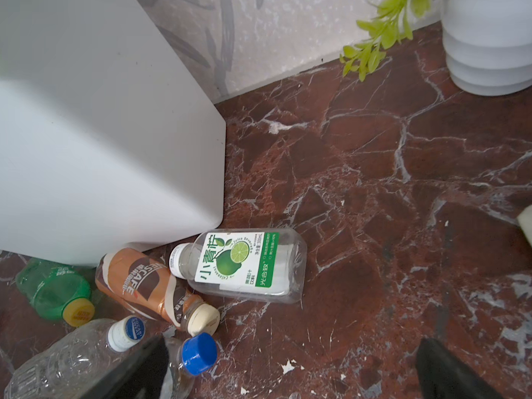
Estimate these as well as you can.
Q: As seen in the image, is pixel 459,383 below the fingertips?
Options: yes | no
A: yes
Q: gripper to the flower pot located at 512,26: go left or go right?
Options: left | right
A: right
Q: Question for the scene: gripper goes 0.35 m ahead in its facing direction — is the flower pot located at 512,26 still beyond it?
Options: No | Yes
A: No
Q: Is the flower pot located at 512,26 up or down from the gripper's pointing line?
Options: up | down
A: up
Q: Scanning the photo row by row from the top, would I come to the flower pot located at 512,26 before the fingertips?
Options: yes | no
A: yes
